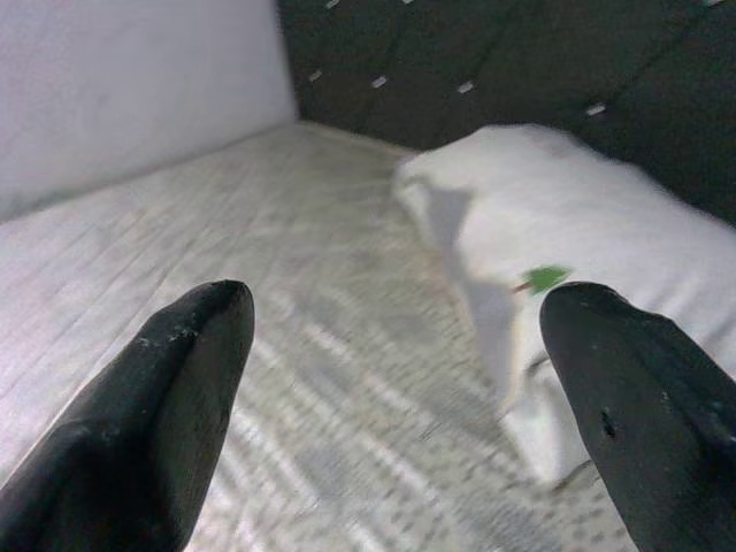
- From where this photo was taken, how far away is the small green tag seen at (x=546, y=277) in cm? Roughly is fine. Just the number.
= 50
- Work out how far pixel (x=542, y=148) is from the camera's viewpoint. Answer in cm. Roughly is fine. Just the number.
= 68
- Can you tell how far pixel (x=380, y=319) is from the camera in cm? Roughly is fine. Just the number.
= 67
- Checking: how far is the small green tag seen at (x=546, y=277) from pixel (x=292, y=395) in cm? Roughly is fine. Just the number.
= 32
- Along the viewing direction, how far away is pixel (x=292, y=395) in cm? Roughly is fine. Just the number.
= 57
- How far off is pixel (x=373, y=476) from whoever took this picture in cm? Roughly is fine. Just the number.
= 47
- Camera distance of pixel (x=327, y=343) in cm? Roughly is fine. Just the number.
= 64
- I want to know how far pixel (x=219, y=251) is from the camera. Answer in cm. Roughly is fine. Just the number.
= 88
